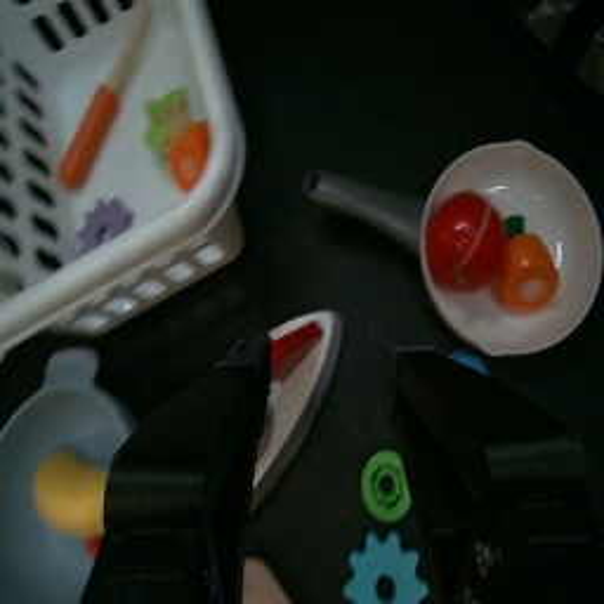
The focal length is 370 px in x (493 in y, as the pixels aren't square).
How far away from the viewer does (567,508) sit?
70 mm

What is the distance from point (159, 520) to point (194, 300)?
272 millimetres

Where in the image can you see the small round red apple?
(463, 237)

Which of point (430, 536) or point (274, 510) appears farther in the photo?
point (274, 510)

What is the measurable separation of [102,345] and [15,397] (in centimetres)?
9.3

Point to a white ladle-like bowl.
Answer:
[548,189]

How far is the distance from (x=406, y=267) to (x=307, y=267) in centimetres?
8.3

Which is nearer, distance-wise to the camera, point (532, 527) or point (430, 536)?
point (532, 527)

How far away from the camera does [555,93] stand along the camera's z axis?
1.053 ft

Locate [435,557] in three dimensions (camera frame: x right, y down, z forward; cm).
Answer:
(3.6, 5.2, 9.9)

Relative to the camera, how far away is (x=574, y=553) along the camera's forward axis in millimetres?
65

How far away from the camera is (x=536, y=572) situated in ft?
0.21

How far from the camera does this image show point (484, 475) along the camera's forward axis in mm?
72

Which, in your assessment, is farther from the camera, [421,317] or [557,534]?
[421,317]

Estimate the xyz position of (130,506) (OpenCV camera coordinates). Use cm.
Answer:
(-3.2, 2.9, 7.0)

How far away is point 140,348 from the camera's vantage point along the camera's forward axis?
330 millimetres

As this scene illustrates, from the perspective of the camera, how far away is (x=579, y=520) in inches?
2.73

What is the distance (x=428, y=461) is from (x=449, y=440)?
0.03 m

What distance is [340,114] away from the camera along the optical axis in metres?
0.36
